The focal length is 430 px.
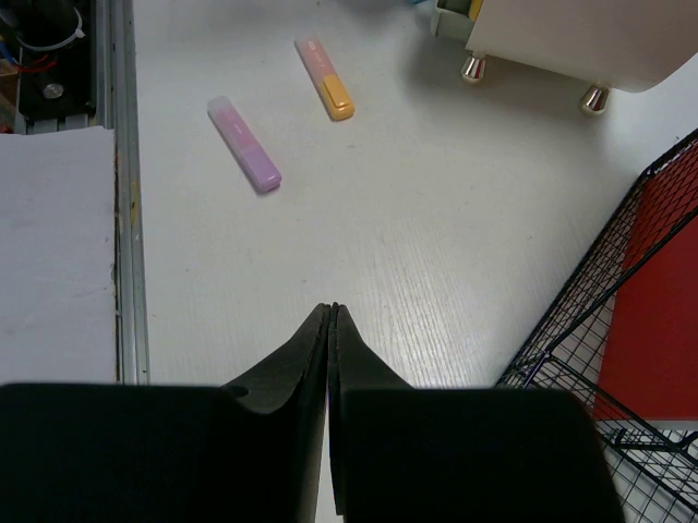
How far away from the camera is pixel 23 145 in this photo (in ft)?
1.343

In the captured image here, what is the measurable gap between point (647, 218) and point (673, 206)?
0.136ft

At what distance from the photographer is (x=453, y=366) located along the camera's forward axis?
34.4 centimetres

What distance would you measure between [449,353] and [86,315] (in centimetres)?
30.1

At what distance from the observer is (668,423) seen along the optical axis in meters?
0.249

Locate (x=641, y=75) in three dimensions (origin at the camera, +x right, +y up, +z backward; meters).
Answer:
(0.245, 0.161, -0.354)

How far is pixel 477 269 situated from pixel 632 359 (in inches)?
5.20

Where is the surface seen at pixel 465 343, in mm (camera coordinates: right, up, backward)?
(95, -62, -351)

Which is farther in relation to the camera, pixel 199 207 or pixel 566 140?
pixel 566 140

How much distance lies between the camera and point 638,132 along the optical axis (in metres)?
0.430

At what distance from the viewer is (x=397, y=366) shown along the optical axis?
13.53 inches

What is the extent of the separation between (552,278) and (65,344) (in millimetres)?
413

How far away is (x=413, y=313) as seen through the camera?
1.180 ft

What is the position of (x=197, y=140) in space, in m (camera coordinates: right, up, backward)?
(-0.149, 0.126, -0.417)

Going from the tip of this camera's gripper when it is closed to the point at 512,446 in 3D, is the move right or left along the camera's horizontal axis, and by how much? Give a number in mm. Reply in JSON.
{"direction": "right", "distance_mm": 18}

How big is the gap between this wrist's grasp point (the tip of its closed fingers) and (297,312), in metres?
0.213

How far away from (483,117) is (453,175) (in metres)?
0.080

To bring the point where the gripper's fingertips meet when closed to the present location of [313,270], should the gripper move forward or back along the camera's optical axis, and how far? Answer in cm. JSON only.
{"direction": "forward", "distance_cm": 22.2}

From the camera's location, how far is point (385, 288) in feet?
1.203

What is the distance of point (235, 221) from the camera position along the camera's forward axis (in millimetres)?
386

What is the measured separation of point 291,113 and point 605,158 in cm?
31.6

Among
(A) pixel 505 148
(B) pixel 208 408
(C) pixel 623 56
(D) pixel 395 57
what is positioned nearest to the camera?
(B) pixel 208 408

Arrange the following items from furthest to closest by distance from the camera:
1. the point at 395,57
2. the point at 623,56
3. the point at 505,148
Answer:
1. the point at 395,57
2. the point at 505,148
3. the point at 623,56

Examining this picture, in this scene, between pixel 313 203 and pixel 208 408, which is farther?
pixel 313 203

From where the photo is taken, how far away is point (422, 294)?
0.365m

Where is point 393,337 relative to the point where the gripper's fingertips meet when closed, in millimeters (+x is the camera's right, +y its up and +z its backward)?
(42, -40, -203)

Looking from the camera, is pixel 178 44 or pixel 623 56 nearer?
pixel 623 56
